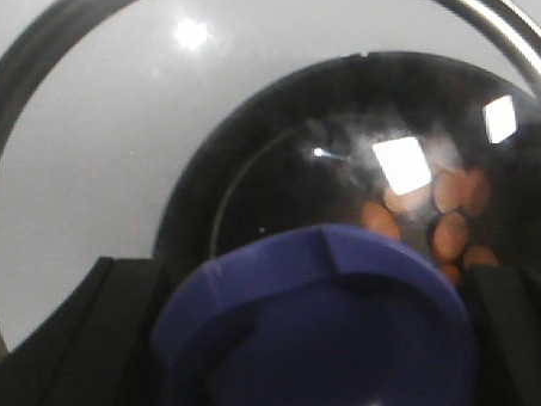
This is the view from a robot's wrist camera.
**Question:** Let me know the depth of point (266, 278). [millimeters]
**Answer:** 94 mm.

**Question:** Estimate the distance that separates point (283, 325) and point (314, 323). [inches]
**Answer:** 0.2 in.

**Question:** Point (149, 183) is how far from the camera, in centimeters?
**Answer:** 30.5 cm.

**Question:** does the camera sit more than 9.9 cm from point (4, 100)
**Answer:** Yes.

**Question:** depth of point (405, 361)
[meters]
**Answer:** 0.099 m.

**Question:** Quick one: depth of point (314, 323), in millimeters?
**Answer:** 98 mm.

